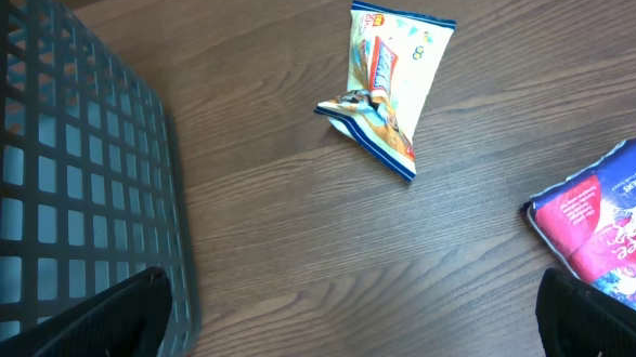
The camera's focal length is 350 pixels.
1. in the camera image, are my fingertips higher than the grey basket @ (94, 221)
No.
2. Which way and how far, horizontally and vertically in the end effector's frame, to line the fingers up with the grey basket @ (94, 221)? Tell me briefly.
Move 7.8 inches left and 3.5 inches down.
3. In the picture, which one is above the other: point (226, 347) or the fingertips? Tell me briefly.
In the picture, the fingertips are above point (226, 347).
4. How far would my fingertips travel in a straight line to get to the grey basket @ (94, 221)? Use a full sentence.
The grey basket @ (94, 221) is located 10.5 inches from the end effector's fingertips.
